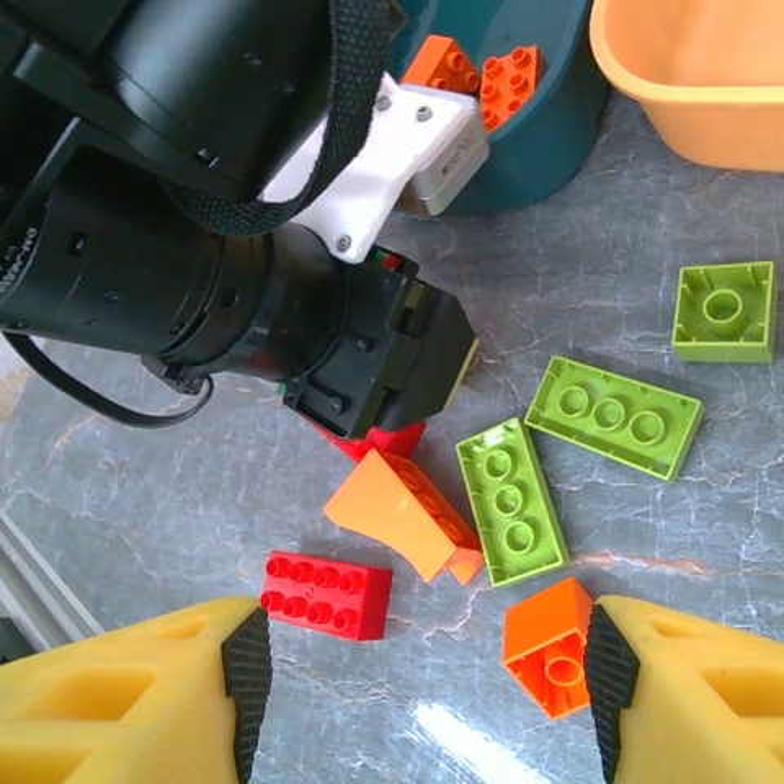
Q1. Knock the red brick @ [325, 593] into the small orange brick @ [557, 645]: which way does the small orange brick @ [557, 645] go on camera, right or left?
A1. right

Q2. Would the orange wedge @ [402, 516] have to move leftward in the image to sit directly above or below the small orange brick @ [557, 645]?
A2. no

